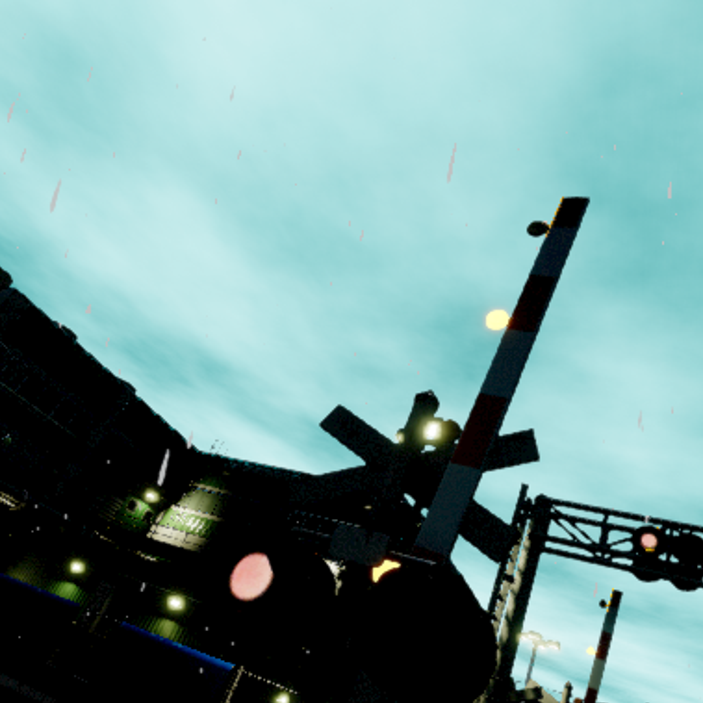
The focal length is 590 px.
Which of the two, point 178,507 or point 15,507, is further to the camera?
point 178,507

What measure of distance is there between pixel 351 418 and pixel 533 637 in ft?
96.9

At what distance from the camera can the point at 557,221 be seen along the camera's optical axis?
534cm

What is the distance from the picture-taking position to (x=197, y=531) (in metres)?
38.4

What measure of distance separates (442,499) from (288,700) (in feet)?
89.0

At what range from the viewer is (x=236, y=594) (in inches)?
151

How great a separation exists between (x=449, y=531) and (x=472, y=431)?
2.58ft

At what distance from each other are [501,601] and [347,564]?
10.5m

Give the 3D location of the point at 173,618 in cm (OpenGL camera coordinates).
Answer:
(-756, -1180, -2560)

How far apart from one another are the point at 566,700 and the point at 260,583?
11560mm

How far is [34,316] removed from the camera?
108ft

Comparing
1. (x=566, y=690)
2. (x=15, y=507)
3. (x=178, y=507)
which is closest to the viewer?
(x=566, y=690)

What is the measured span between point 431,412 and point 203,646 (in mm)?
23957

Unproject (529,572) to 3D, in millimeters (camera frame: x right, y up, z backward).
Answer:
(4069, -5102, -12659)

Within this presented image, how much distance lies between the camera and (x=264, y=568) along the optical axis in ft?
12.7

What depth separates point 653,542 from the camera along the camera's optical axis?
1144cm

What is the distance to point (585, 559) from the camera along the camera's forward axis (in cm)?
1283

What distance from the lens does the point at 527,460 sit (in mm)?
4056

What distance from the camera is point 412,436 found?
435cm

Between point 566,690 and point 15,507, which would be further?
point 15,507

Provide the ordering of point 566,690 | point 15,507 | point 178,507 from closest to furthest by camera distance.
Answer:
1. point 566,690
2. point 15,507
3. point 178,507

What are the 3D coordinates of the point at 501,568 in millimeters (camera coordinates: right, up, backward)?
(3442, -5022, -12736)
